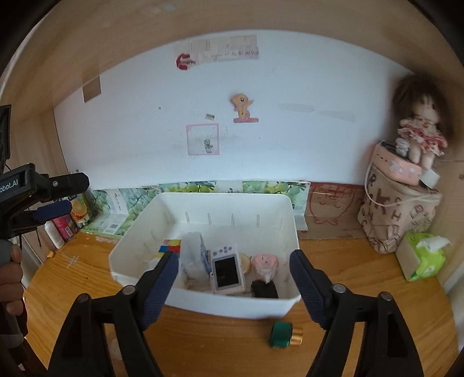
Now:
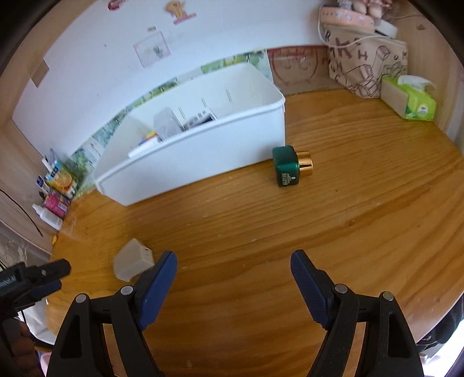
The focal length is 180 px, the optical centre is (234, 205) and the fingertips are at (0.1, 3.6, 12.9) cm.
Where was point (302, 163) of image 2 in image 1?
[293, 338]
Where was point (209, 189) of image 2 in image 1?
[211, 325]
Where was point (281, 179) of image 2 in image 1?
[272, 345]
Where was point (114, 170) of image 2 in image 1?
[130, 278]
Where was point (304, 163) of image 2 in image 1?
[295, 338]
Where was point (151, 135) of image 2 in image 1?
[175, 244]
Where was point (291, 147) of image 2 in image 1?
[290, 323]
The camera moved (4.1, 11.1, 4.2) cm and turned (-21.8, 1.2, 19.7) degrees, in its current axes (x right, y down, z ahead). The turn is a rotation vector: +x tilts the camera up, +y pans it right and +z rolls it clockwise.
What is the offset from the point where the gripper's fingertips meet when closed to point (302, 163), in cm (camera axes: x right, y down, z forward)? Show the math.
Match in image 1: (293, 338)
Lens distortion: too large to triangulate
Depth: about 17.8 cm
Right of the camera: about 7.2 cm
Down from the camera: about -4.4 cm
From the fingertips = (right, down, depth) - fingertips = (7.2, -4.4, 17.8) - (0.1, 3.6, 12.9) = (7.1, -8.0, 4.9) cm
Would closing now pinch that exact spot? no
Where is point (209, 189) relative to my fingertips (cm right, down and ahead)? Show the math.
Match in image 1: (211, 325)
Lens distortion: too large to triangulate
Depth: about 23.9 cm
Right of the camera = (x - centre x) * depth / focal length = (209 - 234) * 23.9 / 180 = -3.3 cm
Down from the camera = (y - centre y) * depth / focal length = (189 - 205) * 23.9 / 180 = -2.1 cm
From the fingertips = (right, down, depth) - fingertips = (-3.3, -2.1, 23.9) - (0.1, 3.6, 12.9) = (-3.4, -5.7, 11.0) cm
Would closing now pinch that exact spot? no
